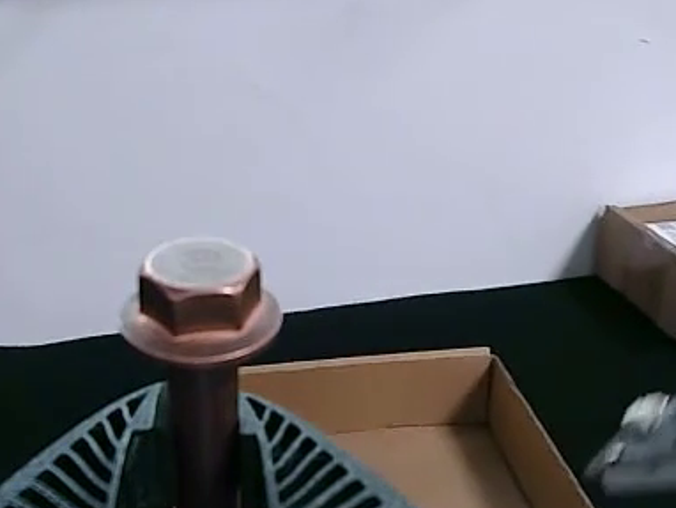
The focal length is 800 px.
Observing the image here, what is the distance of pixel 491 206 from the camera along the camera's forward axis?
666 millimetres

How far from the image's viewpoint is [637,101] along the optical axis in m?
0.66

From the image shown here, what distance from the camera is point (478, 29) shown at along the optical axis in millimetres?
612

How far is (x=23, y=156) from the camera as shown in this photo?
1.884 feet

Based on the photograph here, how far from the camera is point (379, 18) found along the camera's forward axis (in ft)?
1.96

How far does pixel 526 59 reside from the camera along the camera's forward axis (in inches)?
24.67

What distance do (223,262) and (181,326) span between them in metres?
0.01

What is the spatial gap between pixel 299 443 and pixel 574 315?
55.5 centimetres

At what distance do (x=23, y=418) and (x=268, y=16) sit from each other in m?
0.33

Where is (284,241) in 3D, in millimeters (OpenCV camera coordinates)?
(-43, -10, 641)

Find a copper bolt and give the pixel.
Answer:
(199, 300)

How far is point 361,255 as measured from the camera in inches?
25.93

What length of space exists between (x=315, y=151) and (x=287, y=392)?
0.684 ft

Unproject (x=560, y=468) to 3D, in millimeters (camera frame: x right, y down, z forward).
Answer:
(108, 105, 397)

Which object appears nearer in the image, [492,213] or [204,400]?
[204,400]

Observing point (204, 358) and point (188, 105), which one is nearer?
point (204, 358)

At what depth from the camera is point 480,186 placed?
2.160 ft
